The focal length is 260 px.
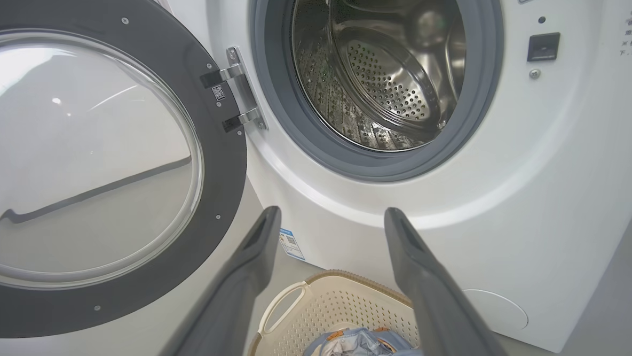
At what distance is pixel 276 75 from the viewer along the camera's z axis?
41.4cm

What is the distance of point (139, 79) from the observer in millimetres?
351

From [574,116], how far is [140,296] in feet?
2.01

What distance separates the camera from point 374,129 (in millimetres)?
655

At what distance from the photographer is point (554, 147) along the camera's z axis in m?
0.23

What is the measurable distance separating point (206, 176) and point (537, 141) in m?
0.44

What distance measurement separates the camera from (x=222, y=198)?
46.6 cm

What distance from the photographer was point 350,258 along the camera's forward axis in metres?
0.53

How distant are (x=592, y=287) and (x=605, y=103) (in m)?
0.22

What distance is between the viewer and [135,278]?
426 mm

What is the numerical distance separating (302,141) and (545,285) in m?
0.39

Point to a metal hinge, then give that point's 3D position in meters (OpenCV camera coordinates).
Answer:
[239,91], at (-0.124, -0.141, 0.430)

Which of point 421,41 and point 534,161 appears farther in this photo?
point 421,41

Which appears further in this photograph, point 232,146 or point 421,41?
point 421,41

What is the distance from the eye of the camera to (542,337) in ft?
1.20

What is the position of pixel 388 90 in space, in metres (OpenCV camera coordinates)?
(0.179, -0.216, 0.641)

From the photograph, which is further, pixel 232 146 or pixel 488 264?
pixel 232 146

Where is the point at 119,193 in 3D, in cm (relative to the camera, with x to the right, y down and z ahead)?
(-28.7, 2.2, 38.8)
